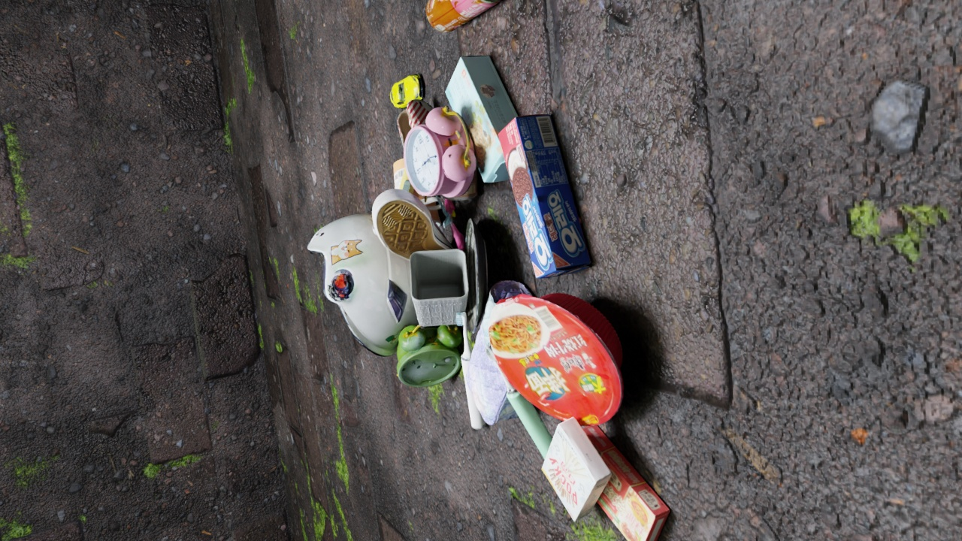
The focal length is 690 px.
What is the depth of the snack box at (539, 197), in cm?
88.9
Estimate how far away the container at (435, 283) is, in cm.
113.5
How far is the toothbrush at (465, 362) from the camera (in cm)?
115.2
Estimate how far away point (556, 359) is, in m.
0.824
